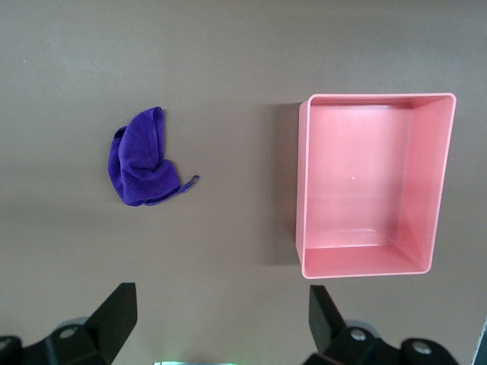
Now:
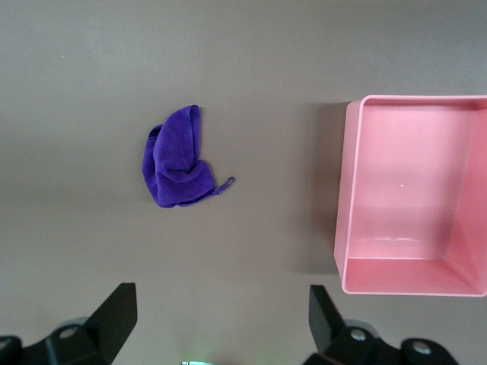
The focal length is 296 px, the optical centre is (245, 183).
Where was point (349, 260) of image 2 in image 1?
[308, 250]
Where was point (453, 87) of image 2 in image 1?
[390, 88]
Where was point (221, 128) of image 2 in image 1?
[184, 129]
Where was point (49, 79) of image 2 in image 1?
[10, 83]
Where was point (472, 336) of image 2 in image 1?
[422, 314]
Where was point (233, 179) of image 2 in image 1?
[197, 177]
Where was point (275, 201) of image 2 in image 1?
[238, 197]
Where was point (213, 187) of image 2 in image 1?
[178, 185]
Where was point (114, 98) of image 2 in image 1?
[78, 102]
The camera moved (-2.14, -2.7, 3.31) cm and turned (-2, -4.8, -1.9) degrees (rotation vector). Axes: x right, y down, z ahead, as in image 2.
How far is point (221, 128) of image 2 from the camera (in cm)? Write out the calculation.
Match in image 1: (184, 129)
Lens distortion: small
With the camera's turn undone = (184, 129) rotated by (2, 4.8, 1.9) degrees = (211, 117)
Shift in y = 117 - 128 = -11 px
Pixels from centre = 117 - 183 = -66 px
Depth = (focal length * move down - pixels from centre * move ahead) / shift = (296 * (-2.7) - (-66) * 3.31) / (-11) = (-799.2 - (-218.46)) / (-11) = -580.74 / (-11) = 52.8 cm
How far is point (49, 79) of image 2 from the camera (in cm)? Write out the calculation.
Match in image 1: (10, 83)
Lens distortion: small
With the camera's turn undone = (10, 83) rotated by (2, 4.8, 1.9) degrees = (49, 71)
Shift in y = 71 - 79 = -8 px, too small to triangulate
Depth by eye ≈ 51.3 cm
